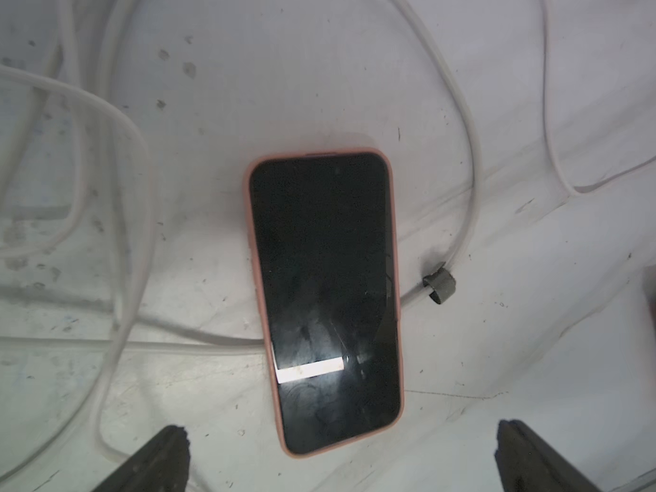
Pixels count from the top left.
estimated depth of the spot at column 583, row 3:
19 centimeters
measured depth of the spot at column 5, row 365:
13 centimeters
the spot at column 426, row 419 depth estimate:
21 centimeters
